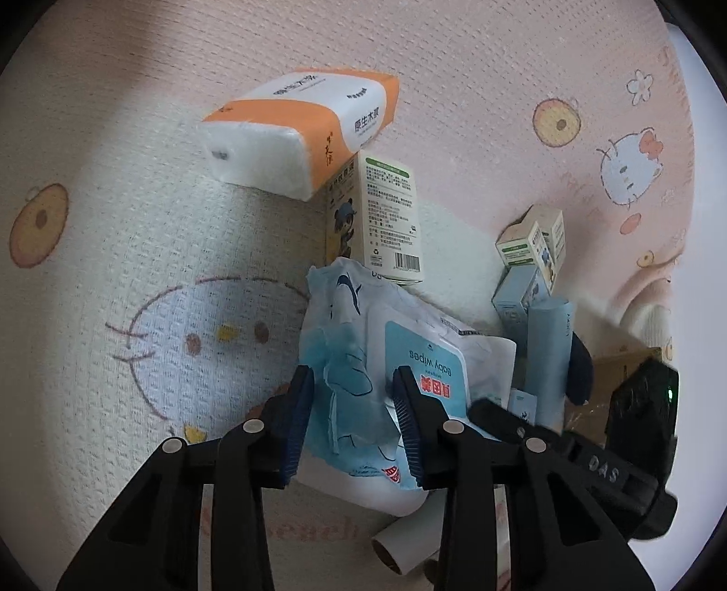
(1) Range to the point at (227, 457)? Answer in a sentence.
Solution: The depth of the point at (227, 457) is 61mm.
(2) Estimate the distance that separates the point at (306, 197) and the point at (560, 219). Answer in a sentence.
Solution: The straight-line distance between the point at (306, 197) and the point at (560, 219) is 328mm.
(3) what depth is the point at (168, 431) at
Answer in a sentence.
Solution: The distance between the lens and the point at (168, 431) is 110mm.
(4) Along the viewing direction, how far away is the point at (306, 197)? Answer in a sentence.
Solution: The range from the camera to the point at (306, 197) is 136mm.
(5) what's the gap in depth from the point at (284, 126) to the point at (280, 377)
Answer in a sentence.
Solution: From the camera, the point at (280, 377) is more distant than the point at (284, 126) by 46mm.
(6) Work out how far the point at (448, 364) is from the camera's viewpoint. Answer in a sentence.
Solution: Looking through the camera, the point at (448, 364) is about 162mm away.
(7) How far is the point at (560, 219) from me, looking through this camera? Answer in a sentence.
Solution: In camera coordinates, the point at (560, 219) has a depth of 291mm.
